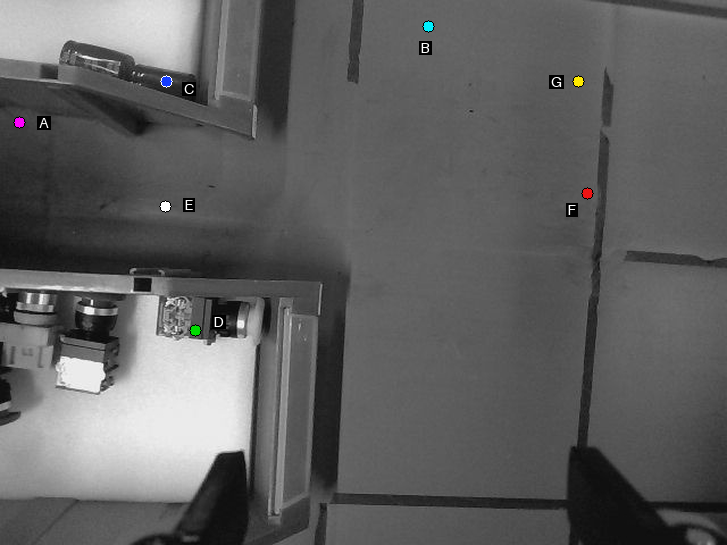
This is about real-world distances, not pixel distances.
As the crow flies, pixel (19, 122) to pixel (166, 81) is 135 mm.
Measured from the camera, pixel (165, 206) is 450 mm away.
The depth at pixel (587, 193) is 484 mm.
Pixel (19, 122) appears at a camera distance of 436 mm.
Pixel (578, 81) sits 480 mm from the camera.
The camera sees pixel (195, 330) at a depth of 400 mm.
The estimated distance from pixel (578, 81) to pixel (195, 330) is 399 mm.
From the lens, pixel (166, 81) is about 415 mm away.
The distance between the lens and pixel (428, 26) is 466 mm.
